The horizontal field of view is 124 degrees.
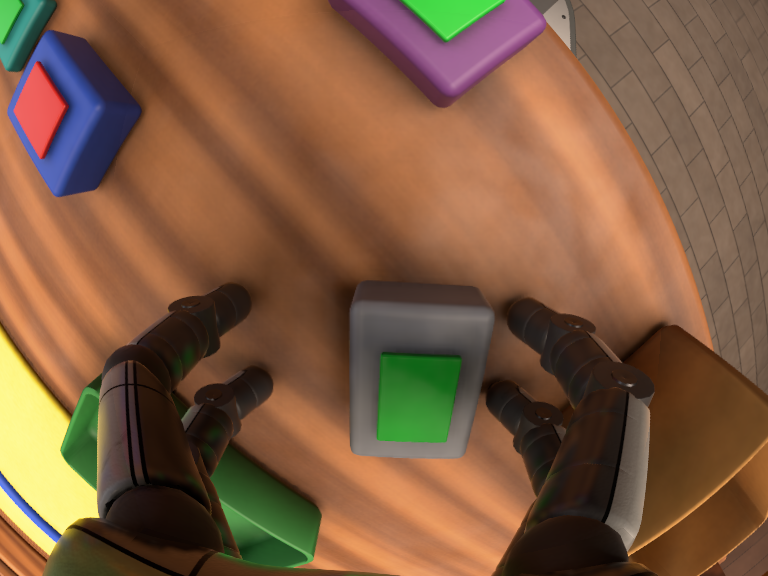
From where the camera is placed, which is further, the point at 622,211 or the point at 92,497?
the point at 92,497

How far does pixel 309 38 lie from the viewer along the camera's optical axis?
10.0cm

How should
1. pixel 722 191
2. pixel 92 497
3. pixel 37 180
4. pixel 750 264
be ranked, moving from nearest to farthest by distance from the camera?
pixel 37 180 < pixel 92 497 < pixel 722 191 < pixel 750 264

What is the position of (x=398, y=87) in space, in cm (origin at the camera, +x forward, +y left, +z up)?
(10.6, -0.5, 6.8)

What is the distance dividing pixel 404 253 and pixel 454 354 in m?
0.040

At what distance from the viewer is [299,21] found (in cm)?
9.8

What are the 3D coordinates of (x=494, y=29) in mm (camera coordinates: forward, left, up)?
(76, -31, 71)

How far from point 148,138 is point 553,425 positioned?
0.618 ft

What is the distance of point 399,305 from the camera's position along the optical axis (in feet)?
0.349

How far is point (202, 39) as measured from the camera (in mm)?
99

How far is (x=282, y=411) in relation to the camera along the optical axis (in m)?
0.152

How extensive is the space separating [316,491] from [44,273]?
19.8 centimetres

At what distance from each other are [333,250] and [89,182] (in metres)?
0.111

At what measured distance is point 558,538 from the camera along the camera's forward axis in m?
0.034

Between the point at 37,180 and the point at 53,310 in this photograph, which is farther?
the point at 53,310

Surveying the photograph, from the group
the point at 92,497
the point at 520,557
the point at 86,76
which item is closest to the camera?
the point at 520,557

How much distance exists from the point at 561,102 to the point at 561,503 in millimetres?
123

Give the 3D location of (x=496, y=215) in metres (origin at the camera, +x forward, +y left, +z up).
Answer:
(0.120, -0.040, 0.026)

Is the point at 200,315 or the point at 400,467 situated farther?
the point at 400,467

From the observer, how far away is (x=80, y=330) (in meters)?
0.144

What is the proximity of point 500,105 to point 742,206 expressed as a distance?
1.383 metres

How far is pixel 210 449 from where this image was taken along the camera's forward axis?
0.313ft

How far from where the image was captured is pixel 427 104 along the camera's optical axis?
0.108 meters
